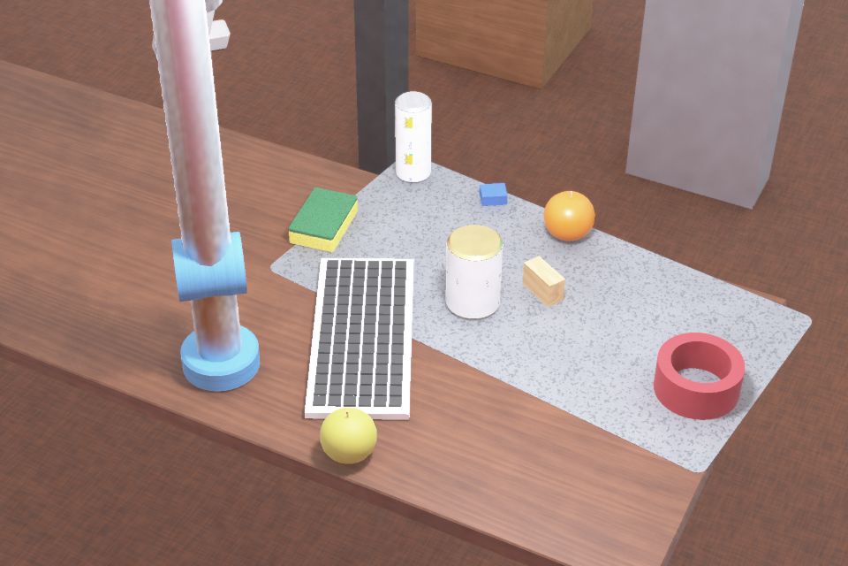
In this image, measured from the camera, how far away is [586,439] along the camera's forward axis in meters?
1.762

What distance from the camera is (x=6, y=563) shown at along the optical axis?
2.559 metres

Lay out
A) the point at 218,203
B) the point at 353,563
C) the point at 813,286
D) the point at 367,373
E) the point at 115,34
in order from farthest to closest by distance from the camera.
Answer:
1. the point at 115,34
2. the point at 813,286
3. the point at 353,563
4. the point at 367,373
5. the point at 218,203

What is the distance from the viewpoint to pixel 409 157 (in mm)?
2126

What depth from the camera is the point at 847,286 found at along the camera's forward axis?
314.8 cm

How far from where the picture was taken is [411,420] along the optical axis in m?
1.786

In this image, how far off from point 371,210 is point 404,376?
1.207 ft

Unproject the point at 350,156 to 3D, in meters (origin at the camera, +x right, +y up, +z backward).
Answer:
(-0.181, 0.311, -3.511)

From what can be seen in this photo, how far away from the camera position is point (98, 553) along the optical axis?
8.459 feet

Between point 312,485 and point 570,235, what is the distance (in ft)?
3.000

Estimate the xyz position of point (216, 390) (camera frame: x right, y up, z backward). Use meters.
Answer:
(-0.263, -0.136, -1.817)

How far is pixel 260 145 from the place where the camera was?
2234 millimetres

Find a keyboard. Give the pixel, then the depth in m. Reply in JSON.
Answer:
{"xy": [362, 338], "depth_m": 1.878}

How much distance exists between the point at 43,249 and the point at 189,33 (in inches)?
25.13

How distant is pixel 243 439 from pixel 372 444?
0.170 meters

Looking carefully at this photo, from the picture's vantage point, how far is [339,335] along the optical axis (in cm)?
187.8

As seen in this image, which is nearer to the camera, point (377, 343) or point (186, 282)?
point (186, 282)

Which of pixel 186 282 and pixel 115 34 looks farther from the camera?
pixel 115 34
